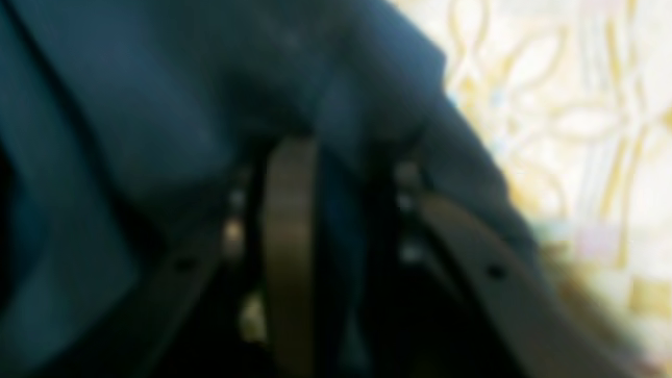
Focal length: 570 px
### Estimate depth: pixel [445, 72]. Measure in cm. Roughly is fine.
11 cm

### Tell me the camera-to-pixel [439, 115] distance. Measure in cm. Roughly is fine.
10 cm

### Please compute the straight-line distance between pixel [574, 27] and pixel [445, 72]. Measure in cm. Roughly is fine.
2 cm

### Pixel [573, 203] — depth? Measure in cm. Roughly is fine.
10 cm

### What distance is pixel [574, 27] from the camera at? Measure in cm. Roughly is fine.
10 cm

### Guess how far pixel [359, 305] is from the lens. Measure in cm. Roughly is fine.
10 cm

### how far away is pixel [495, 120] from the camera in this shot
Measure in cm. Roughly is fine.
11 cm

